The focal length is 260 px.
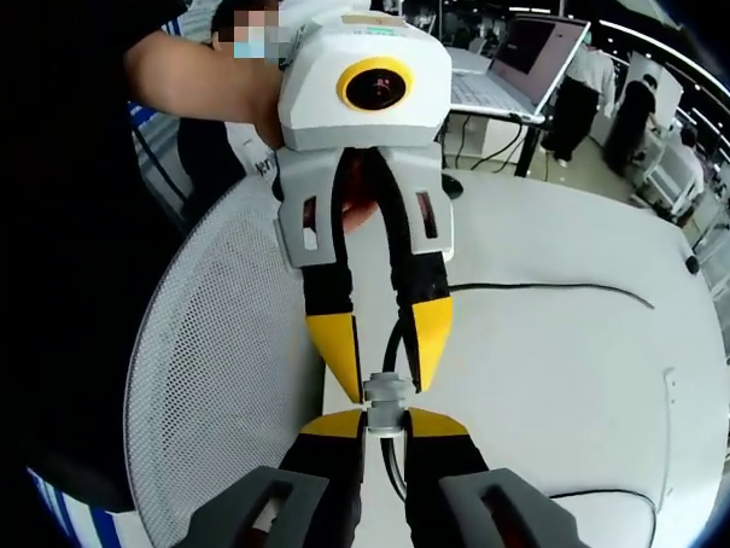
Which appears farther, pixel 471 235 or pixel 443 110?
pixel 471 235

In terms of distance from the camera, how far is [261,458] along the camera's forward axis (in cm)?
19.0

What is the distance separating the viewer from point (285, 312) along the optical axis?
27.7 centimetres

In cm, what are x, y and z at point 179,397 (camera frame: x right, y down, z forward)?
(-15.8, 10.0, 15.3)

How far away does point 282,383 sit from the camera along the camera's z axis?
25.1 cm

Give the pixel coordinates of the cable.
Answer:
[396,339]

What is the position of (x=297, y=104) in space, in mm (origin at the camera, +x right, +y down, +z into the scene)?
(-26, -64, 78)

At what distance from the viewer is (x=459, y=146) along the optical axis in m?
1.715

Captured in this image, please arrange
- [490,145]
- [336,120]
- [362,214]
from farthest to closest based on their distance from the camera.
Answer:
[490,145] > [362,214] > [336,120]

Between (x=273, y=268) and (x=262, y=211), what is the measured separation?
0.064 meters

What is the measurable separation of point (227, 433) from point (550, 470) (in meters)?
0.345

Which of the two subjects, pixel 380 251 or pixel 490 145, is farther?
pixel 490 145

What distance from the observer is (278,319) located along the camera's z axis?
26.7 centimetres

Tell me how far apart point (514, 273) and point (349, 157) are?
0.290m

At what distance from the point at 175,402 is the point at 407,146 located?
0.817 ft

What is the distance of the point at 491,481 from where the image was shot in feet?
0.140

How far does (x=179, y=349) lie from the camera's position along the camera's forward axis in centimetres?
16.9

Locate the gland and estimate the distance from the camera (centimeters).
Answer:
(387,400), 10.5 centimeters

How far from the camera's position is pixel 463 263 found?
1.072 feet
